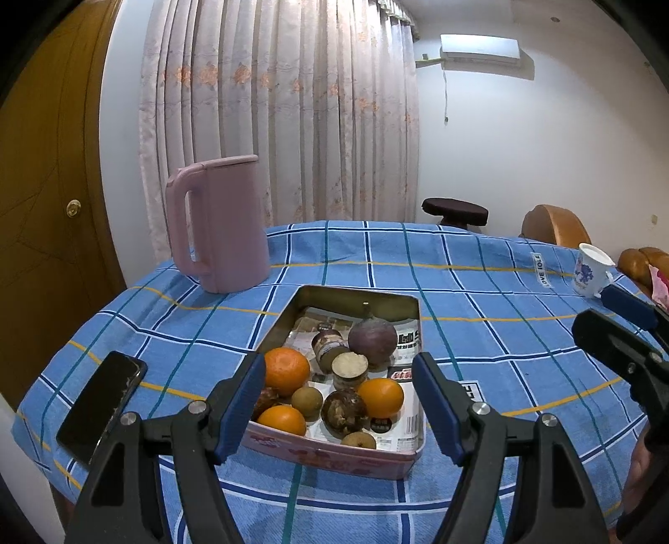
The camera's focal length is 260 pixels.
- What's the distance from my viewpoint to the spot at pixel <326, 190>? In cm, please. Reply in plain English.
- The camera is separated from the spot at pixel <326, 190> by 144.6 centimetres.
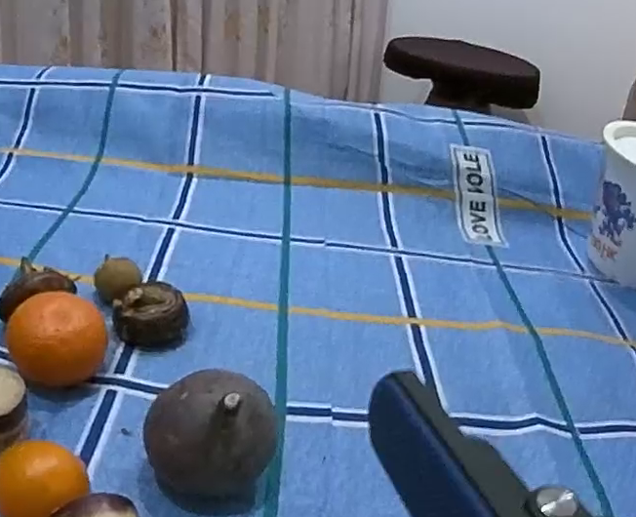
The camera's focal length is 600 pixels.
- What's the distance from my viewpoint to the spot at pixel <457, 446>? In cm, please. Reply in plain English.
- The camera is separated from the spot at pixel <457, 446> by 9.3 centimetres.
